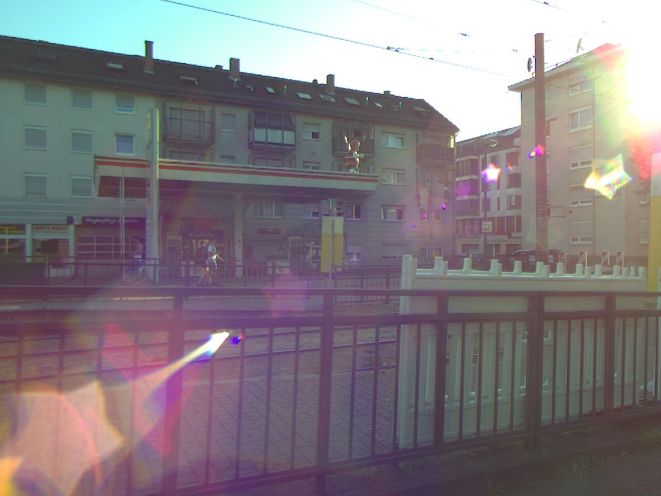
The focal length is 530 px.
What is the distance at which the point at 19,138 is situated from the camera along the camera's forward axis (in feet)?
111

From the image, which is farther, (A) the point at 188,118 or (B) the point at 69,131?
(A) the point at 188,118

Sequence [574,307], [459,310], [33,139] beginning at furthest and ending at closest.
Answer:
1. [33,139]
2. [574,307]
3. [459,310]

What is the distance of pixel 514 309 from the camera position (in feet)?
10.4

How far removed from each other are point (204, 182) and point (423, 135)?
2315 centimetres

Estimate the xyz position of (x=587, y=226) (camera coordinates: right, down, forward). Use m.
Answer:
(18.77, -1.52, 37.20)

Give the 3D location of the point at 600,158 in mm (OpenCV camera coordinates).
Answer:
(19207, -6097, 36056)

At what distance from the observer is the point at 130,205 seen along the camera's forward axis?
119 feet

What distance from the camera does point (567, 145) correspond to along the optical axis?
38792mm

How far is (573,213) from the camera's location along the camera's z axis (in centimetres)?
3826

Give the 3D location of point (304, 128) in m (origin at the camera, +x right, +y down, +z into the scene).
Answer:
(-2.15, -9.73, 45.41)

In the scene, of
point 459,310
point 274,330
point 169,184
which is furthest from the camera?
point 169,184

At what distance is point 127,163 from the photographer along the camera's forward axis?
23.2 m

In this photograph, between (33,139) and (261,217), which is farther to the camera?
(261,217)

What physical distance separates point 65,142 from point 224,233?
1113cm

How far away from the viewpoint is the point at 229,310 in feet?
36.6

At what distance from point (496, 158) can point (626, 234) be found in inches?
1687

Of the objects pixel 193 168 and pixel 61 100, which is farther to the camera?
pixel 61 100

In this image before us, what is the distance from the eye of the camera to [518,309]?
10.0 feet

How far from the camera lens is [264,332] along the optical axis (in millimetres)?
8957

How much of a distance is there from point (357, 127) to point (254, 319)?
115ft

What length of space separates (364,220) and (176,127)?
50.9 feet

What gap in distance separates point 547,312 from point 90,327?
335 inches
